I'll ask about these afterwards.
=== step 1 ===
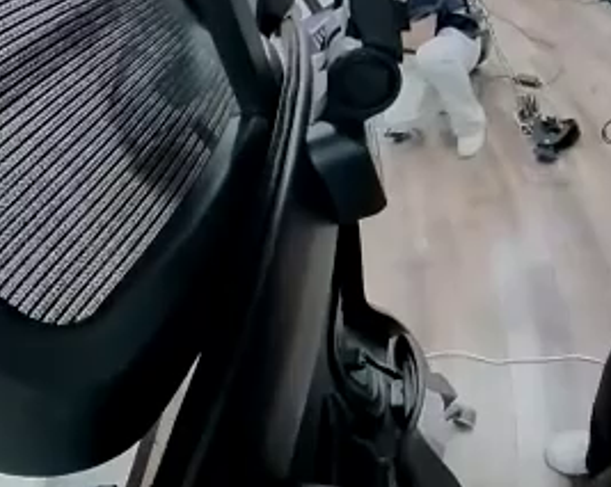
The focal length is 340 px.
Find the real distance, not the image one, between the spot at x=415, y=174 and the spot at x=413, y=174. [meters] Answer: 0.01 m.
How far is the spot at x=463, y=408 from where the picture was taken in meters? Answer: 0.91 m.
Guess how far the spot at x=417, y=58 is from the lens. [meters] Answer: 1.39 m.
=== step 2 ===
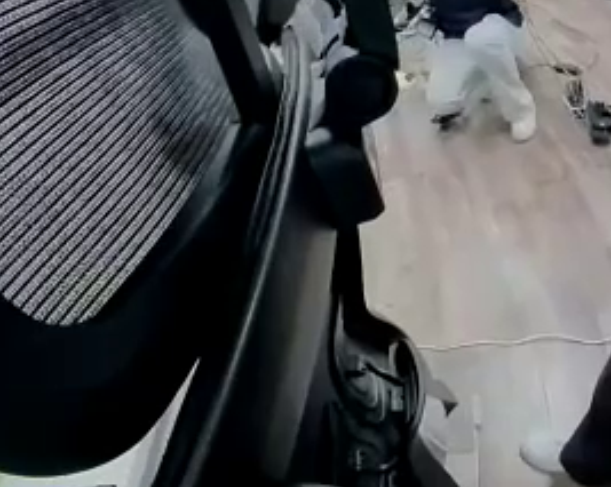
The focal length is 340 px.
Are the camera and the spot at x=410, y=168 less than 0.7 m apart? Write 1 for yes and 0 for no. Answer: 0
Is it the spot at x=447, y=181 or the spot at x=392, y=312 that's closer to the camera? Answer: The spot at x=392, y=312.
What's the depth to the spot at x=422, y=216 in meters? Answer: 1.47 m.
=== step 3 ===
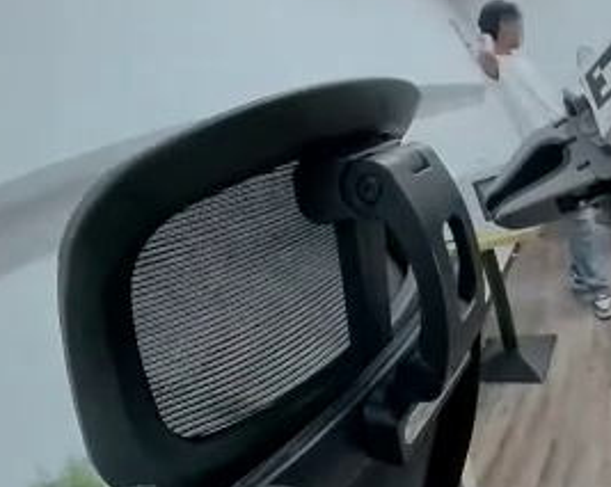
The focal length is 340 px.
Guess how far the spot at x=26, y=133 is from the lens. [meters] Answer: 0.63 m.
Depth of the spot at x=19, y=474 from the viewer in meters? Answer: 0.52 m.
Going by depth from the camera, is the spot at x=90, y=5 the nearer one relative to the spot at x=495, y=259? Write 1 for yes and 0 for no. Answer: 1
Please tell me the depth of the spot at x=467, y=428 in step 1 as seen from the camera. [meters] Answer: 0.88 m.
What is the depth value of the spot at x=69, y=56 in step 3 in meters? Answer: 0.76 m.
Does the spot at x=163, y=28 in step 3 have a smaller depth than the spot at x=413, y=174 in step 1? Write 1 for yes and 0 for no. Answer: 1
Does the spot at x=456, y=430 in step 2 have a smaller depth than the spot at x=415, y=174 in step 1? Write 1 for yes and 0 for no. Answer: 1
